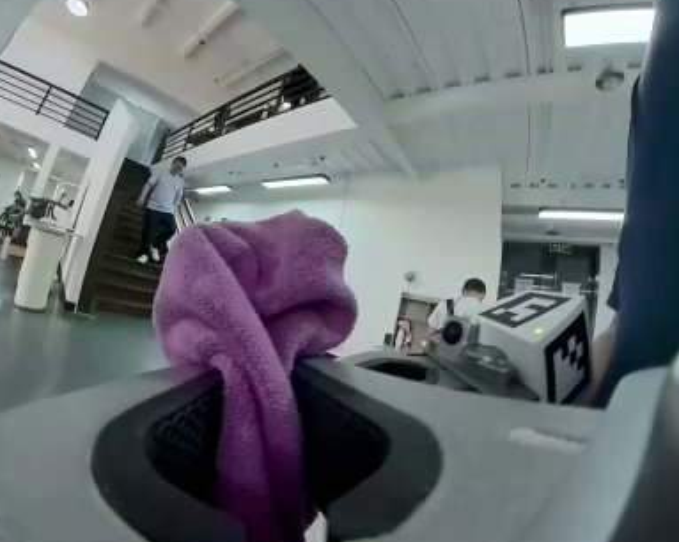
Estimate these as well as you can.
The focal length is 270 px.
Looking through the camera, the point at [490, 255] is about 2.83 metres away.
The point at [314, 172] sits 3.90 metres from the camera.
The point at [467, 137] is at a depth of 2.48 metres.
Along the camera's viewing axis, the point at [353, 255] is 3.54 metres out.
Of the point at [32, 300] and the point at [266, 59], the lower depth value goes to the point at [32, 300].
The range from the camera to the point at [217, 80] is 5.74 metres.
